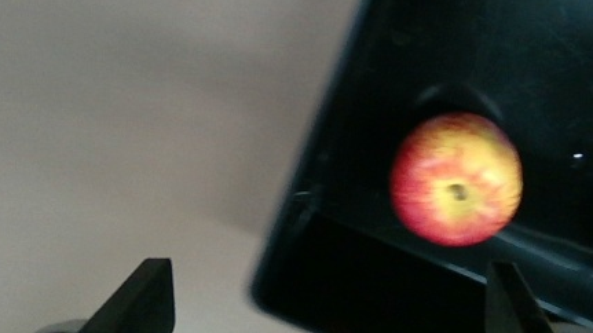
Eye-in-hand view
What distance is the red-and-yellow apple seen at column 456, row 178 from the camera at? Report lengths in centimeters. Roughly 28.8cm.
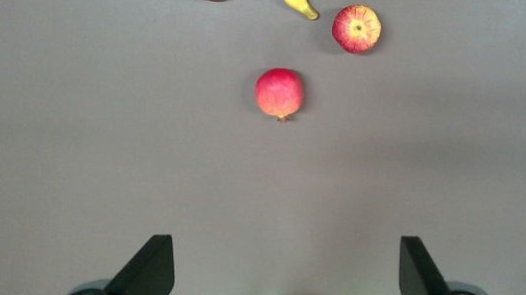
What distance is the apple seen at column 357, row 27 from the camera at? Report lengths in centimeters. Roughly 57.2cm.
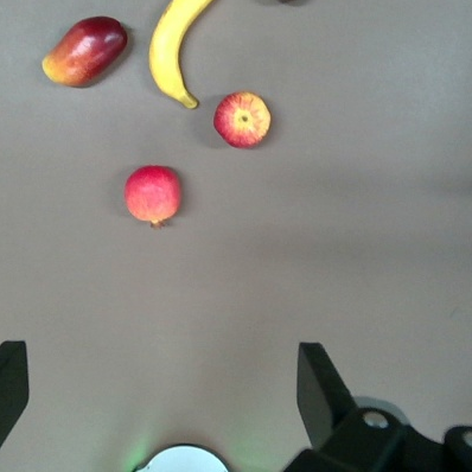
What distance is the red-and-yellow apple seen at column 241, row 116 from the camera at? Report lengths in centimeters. Roughly 58.8cm.
